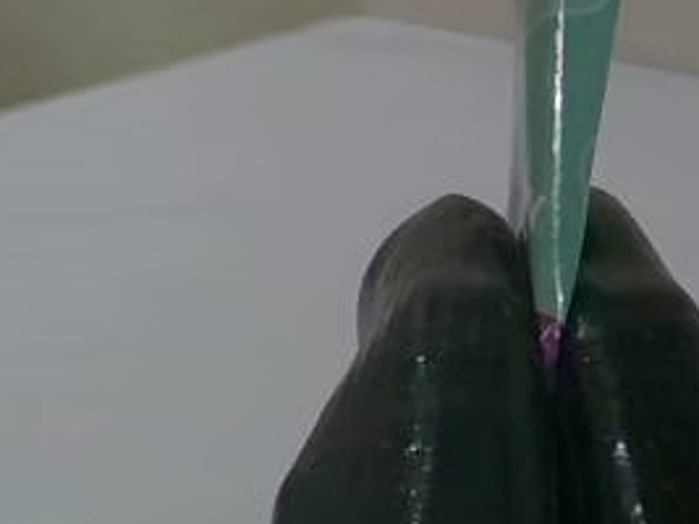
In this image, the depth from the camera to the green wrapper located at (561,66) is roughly 82 millimeters.
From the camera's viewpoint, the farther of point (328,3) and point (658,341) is point (328,3).
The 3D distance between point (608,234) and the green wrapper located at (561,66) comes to 14 millimeters.
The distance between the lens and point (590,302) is 73 millimeters.
